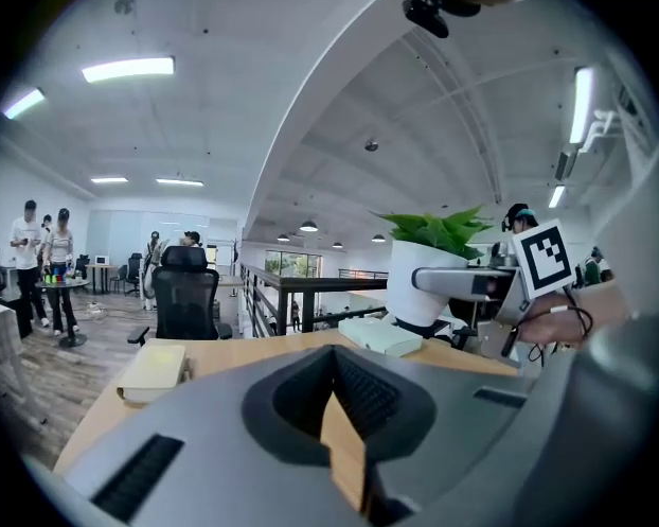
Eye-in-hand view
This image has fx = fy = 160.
**Question:** Can you tell me which is farther away, the pot at column 405, row 278 or pixel column 303, row 139?
**Answer:** pixel column 303, row 139

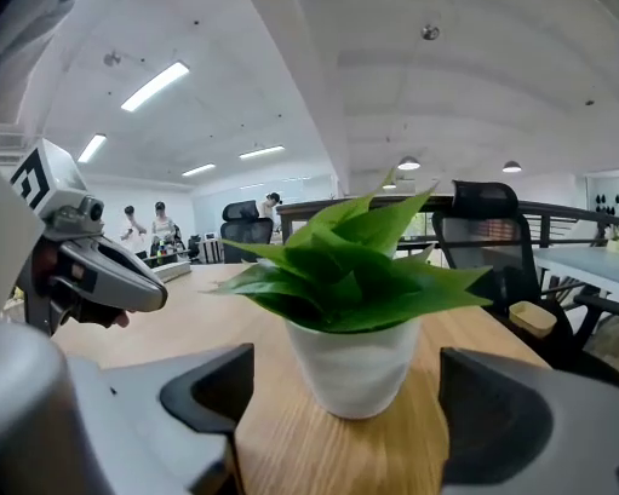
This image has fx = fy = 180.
**Question:** Can you tell me which is farther away, the small white pot at column 353, row 368 or pixel column 199, row 139?
**Answer:** pixel column 199, row 139

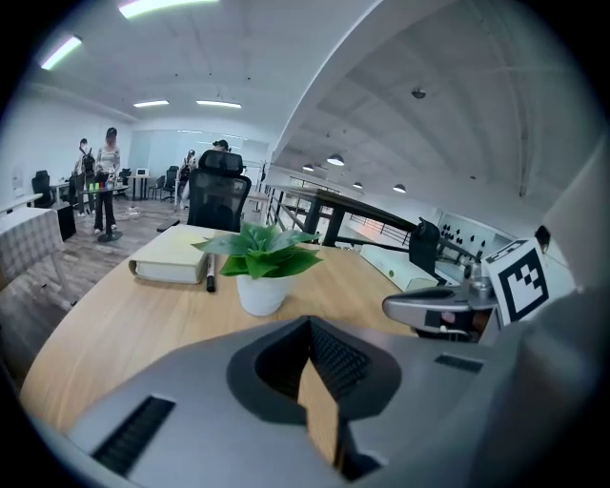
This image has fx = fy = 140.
**Question:** Can you tell me which is farther away, pixel column 373, row 228 or the small white pot at column 262, row 293?
**Answer:** pixel column 373, row 228

